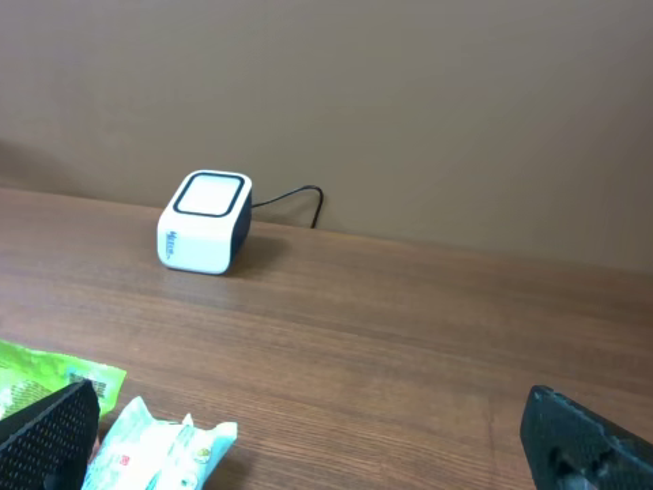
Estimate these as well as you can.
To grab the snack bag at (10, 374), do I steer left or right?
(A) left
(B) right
A
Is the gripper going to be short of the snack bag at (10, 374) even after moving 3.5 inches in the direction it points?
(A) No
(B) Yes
B
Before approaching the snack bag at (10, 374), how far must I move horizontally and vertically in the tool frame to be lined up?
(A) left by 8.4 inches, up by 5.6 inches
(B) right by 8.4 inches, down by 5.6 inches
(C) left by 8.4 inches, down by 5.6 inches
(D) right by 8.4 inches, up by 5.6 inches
C
